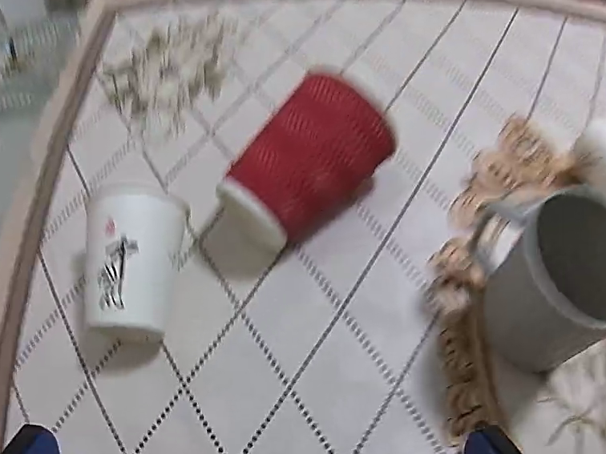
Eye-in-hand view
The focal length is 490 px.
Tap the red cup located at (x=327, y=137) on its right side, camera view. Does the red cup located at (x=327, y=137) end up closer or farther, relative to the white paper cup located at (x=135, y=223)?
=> Closer
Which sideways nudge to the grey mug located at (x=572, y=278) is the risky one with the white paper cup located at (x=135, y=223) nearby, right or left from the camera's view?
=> Left
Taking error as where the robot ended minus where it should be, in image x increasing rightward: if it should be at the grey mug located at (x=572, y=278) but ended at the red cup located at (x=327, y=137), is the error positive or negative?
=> Negative
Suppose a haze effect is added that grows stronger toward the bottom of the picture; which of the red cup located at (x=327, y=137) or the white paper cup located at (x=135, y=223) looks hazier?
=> The white paper cup
